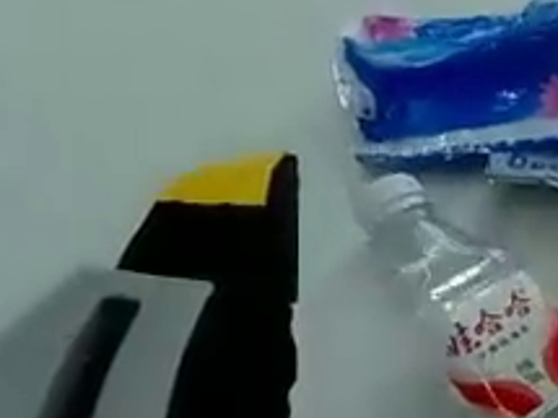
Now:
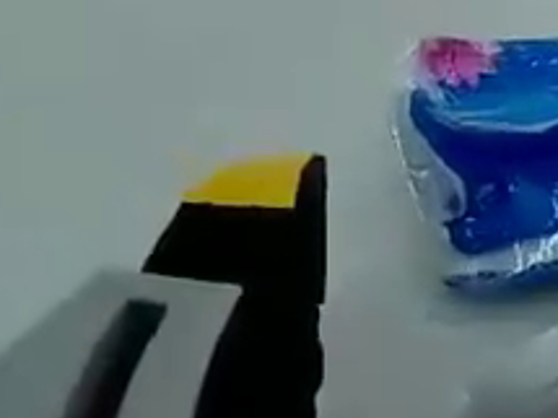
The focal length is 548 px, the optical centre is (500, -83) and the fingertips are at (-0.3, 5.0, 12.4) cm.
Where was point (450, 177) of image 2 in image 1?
[366, 94]
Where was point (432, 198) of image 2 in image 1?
[353, 110]
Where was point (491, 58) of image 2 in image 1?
[414, 29]
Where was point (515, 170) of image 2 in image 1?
[413, 93]
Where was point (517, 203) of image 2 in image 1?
[414, 116]
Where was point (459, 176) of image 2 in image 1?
[372, 93]
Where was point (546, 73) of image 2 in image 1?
[447, 37]
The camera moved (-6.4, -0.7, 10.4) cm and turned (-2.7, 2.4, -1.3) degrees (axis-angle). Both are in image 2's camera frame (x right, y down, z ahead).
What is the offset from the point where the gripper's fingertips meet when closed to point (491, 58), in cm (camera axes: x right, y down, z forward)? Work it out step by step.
In image 1: (414, 29)
Lens distortion: small
Corrected for the turn = (414, 29) rotated by (2.7, -2.4, 1.3) degrees = (389, 1)
Disparity in x = 389 - 491 = -102 px
Pixels from centre = 389 - 500 = -111 px
Depth = (focal length × move right - pixels from centre × move ahead) / disparity = (548 × (-6.4) - (-111) × 10.4) / (-102) = (-3507.2 - (-1154.4)) / (-102) = -2352.8 / (-102) = 23.1 cm
Right of the camera ≈ -0.4 cm
Down from the camera ≈ 6.1 cm
From the fingertips = (right, down, depth) - fingertips = (-0.4, 6.1, 23.1) - (-0.3, 5.0, 12.4) = (-0.1, 1.1, 10.7) cm
Between the fingers? no
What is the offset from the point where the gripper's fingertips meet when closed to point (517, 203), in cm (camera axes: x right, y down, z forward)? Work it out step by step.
In image 1: (414, 116)
Lens distortion: too large to triangulate
Depth ≈ 16.2 cm
Right of the camera ≈ 0.6 cm
Down from the camera ≈ 9.4 cm
From the fingertips = (right, down, depth) - fingertips = (0.6, 9.4, 16.2) - (-0.3, 5.0, 12.4) = (0.9, 4.4, 3.8) cm
Between the fingers? no
